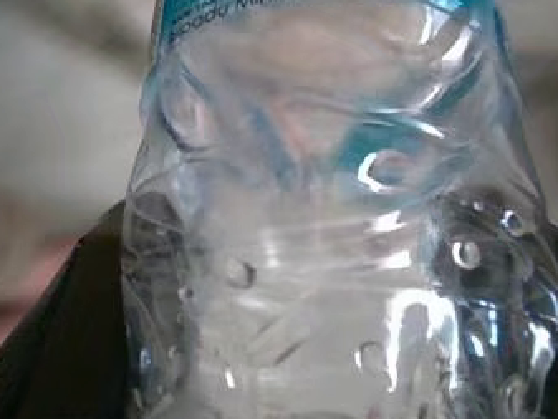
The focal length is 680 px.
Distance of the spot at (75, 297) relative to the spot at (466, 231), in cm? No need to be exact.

4 cm

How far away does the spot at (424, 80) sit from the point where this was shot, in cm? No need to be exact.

8 cm

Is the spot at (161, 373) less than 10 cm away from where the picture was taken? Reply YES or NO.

YES

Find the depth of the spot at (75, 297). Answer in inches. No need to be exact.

3 in

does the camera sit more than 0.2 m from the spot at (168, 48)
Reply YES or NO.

NO

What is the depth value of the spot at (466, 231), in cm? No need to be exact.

7 cm

